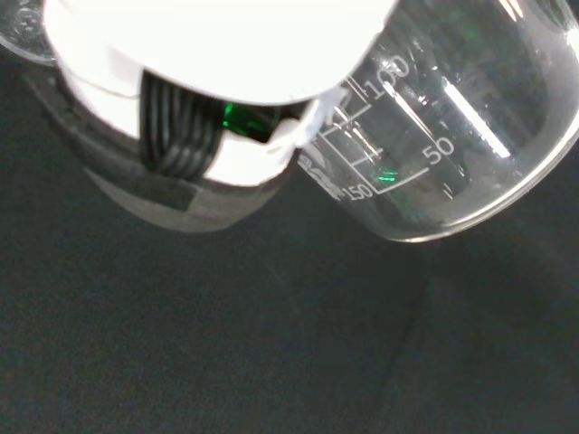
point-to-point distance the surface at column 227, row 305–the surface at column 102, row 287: 60 millimeters.
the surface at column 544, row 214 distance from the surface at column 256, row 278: 243 millimeters.
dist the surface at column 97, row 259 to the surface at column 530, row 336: 315 millimeters.
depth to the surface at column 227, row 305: 268 millimeters.
